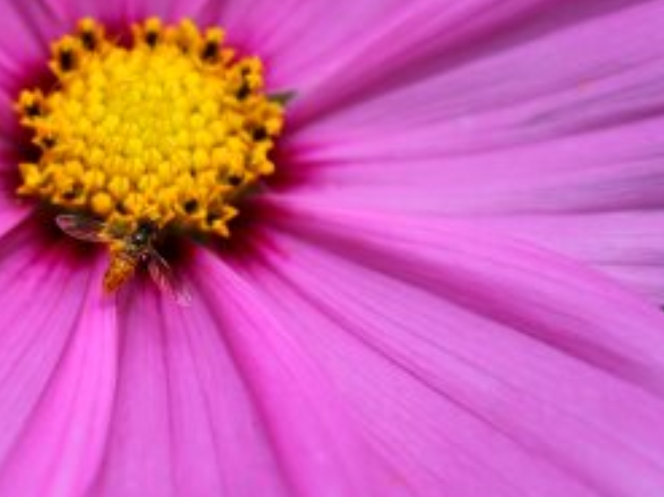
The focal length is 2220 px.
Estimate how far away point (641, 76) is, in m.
0.135
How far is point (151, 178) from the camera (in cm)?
13.9
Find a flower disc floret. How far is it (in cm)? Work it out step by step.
Pixel: (149, 127)
Edge pixels: (28, 127), (280, 127)
Span in the image = 280 - 28 = 252 px
Physical span: about 1.6 cm
Depth = focal length * physical span / span in the image = 2220 * 1.6 / 252 = 14.1 cm
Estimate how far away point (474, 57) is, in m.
0.140
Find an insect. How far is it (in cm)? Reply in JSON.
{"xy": [127, 253], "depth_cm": 13.4}
